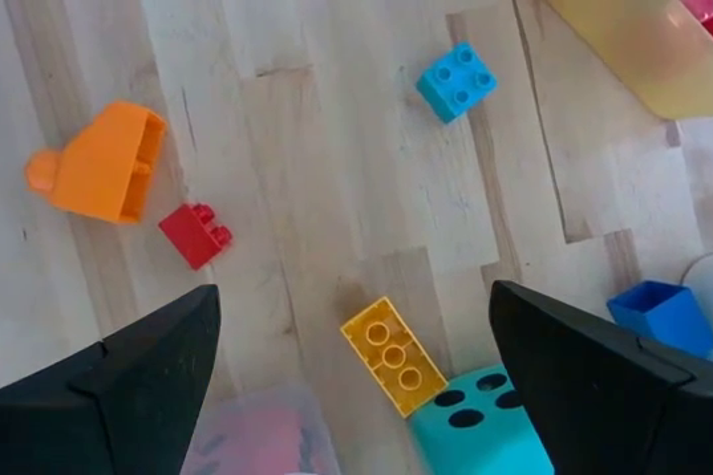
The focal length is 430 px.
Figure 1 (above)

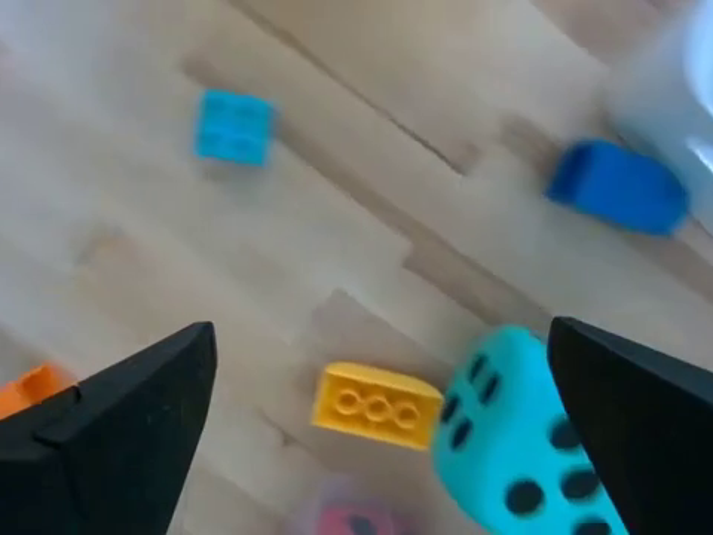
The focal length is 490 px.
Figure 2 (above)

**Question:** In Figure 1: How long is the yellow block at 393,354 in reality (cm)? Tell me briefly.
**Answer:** The actual length of the yellow block at 393,354 is close to 6.6 centimeters.

